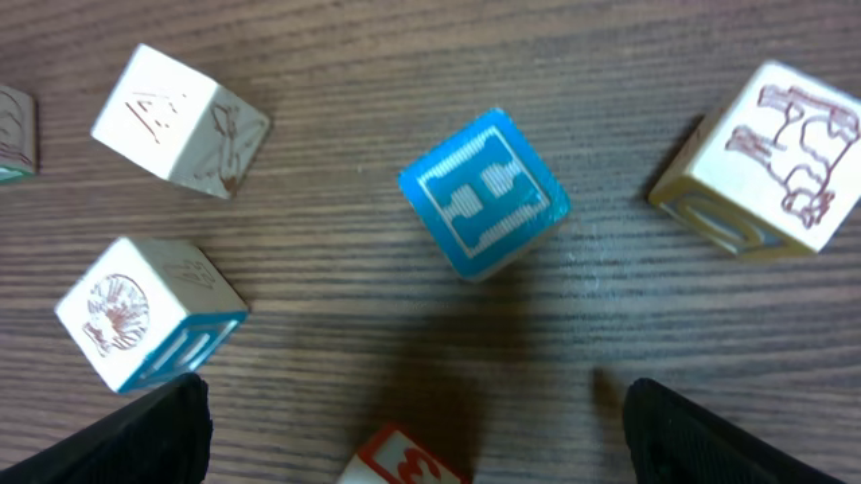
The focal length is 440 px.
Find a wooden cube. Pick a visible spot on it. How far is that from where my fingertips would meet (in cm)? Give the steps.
Where the fingertips would meet: at (425, 400), depth ≈ 9.5 cm
Wooden cube: at (175, 121), depth ≈ 12.1 cm
Forward = object depth − fingertip depth = 12.1 − 9.5 = 2.6 cm
Right of the fingertips ≈ -7.0 cm
Down from the fingertips ≈ -6.8 cm
Total distance = √(forward² + right² + down²) = √(2.6² + (-7.0)² + (-6.8)²) = 10.1 cm
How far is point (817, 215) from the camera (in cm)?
8.8
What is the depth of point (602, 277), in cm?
12.4
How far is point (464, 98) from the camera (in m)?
0.138
